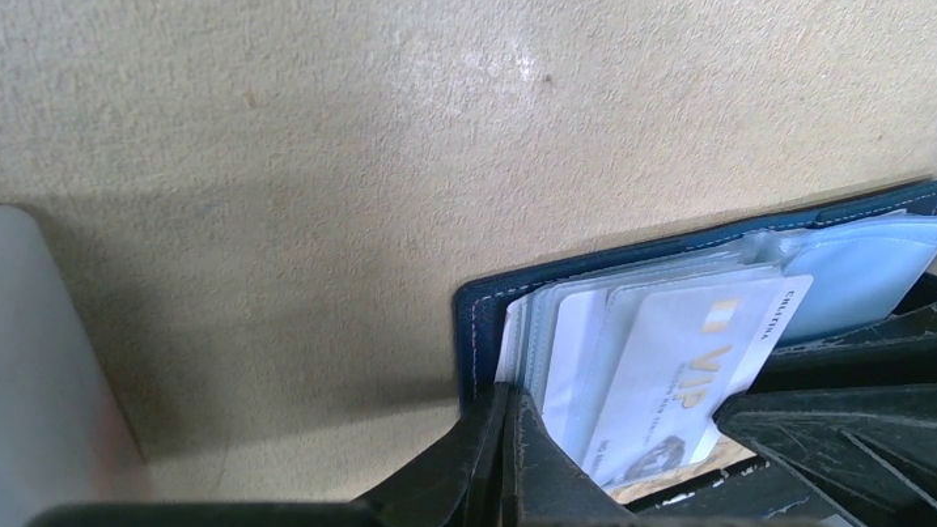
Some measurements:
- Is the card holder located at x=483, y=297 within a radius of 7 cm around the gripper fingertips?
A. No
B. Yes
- B
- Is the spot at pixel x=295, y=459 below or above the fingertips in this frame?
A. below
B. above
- A
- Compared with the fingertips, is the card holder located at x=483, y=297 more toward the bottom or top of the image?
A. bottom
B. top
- B
